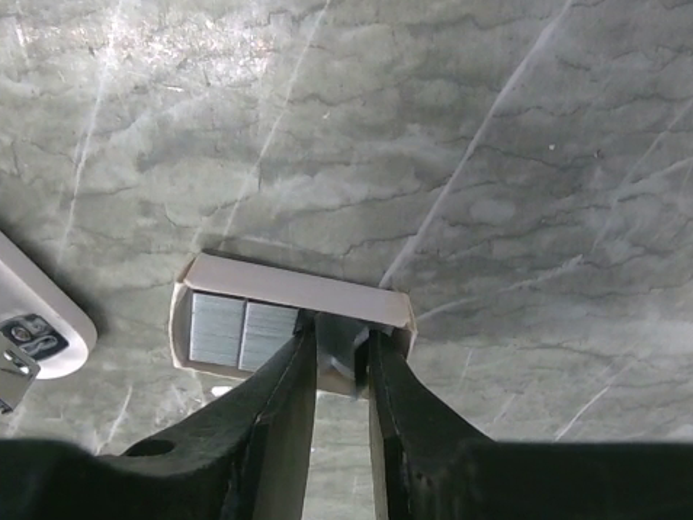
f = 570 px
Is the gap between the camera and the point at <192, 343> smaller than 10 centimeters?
No.
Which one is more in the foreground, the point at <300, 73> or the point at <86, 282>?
point at <300, 73>
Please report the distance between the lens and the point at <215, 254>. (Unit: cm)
14.4
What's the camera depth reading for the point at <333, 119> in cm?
12.0
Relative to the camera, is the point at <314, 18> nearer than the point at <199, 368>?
Yes.
